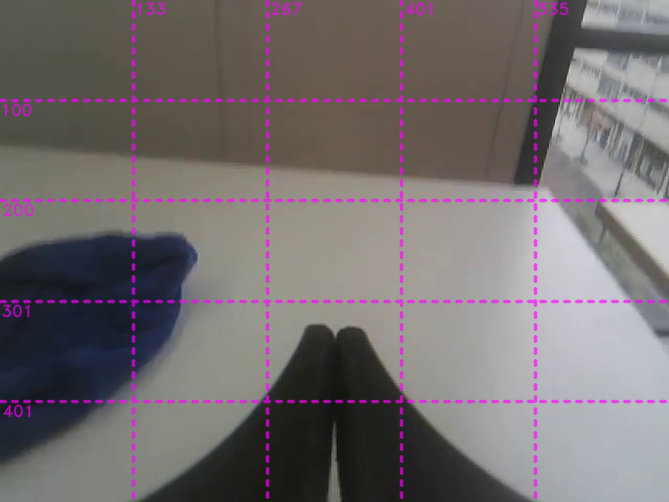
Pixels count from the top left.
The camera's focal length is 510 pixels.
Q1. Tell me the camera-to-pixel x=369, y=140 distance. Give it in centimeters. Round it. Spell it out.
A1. ninety centimetres

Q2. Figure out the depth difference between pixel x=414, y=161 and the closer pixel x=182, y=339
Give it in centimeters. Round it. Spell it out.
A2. fifty-one centimetres

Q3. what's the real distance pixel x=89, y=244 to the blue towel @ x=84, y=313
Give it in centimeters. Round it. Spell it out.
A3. six centimetres

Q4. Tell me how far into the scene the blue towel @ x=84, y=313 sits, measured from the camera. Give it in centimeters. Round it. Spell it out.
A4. thirty-nine centimetres

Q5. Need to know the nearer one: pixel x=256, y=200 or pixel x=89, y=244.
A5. pixel x=89, y=244

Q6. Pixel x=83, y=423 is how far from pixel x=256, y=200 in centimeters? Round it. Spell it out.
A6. thirty-six centimetres

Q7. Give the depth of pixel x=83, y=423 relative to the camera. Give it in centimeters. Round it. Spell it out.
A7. thirty-four centimetres

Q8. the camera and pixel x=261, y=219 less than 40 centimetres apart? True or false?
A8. false

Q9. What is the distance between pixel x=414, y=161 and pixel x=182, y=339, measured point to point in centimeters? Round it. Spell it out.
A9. sixty-two centimetres

